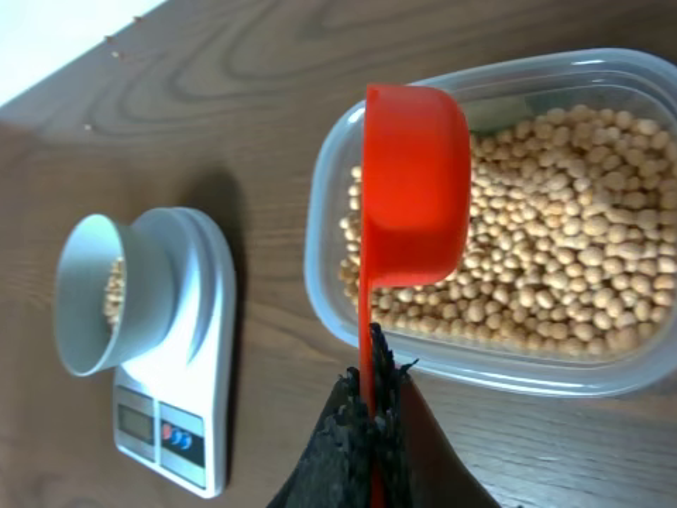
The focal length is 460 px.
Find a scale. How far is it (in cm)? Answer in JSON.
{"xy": [171, 383], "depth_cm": 36.7}
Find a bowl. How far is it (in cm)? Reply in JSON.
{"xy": [502, 92], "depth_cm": 17.8}
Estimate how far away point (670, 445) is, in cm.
18.6
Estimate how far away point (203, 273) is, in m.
0.34
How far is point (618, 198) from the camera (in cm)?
16.3
